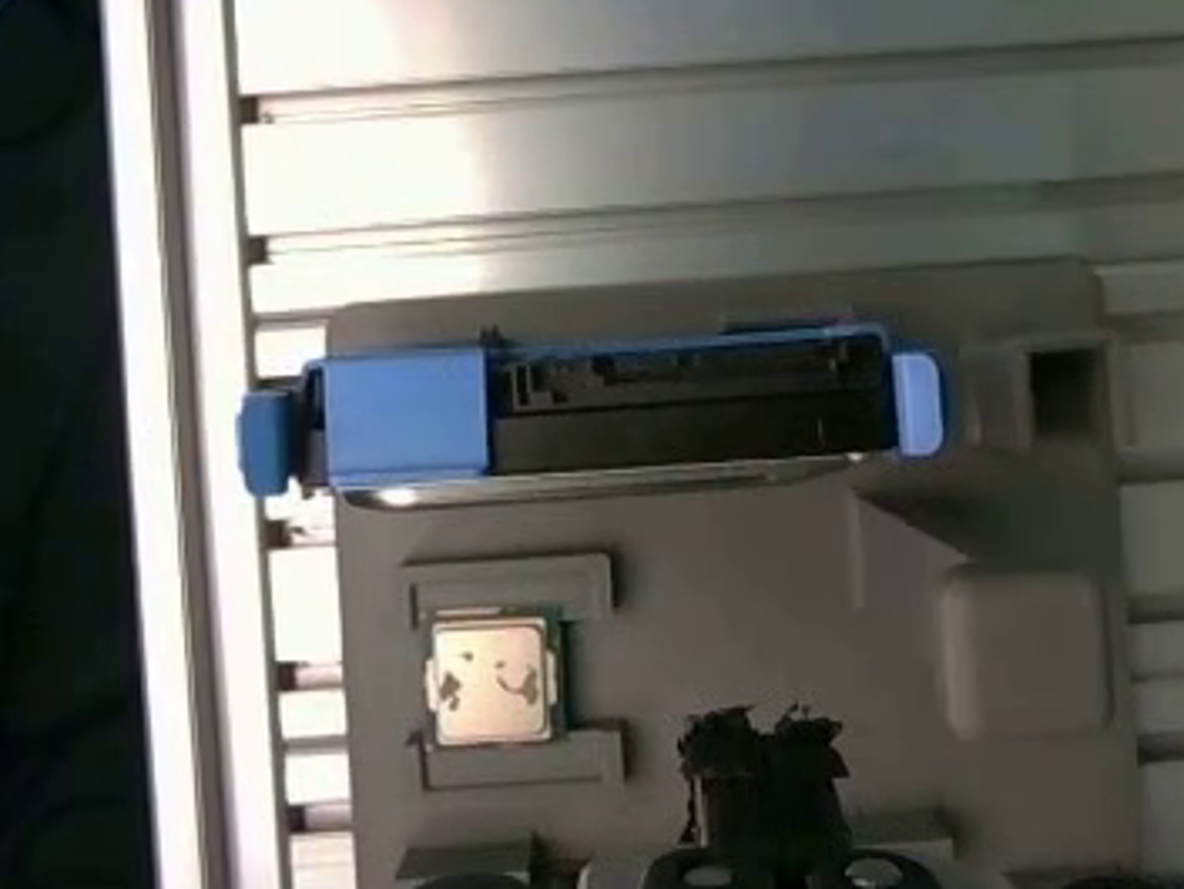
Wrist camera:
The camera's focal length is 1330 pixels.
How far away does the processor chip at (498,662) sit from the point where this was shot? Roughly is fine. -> 35 centimeters
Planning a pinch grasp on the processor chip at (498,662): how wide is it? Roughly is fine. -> 3 centimeters
